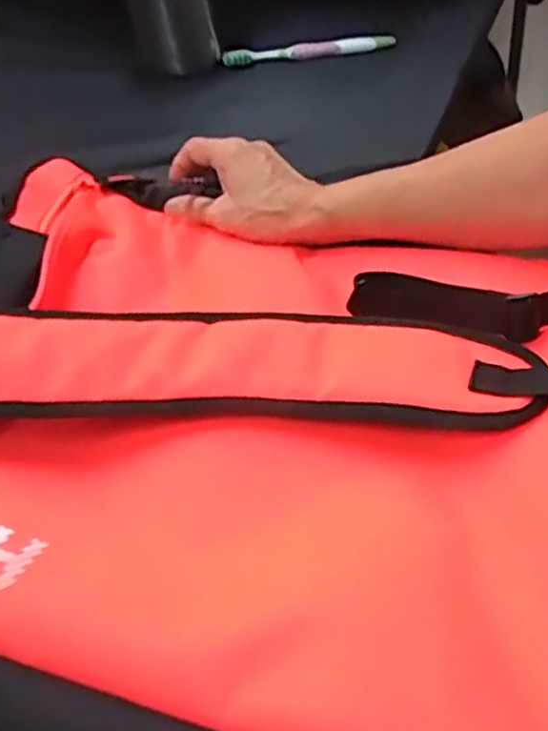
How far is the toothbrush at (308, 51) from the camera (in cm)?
73.7
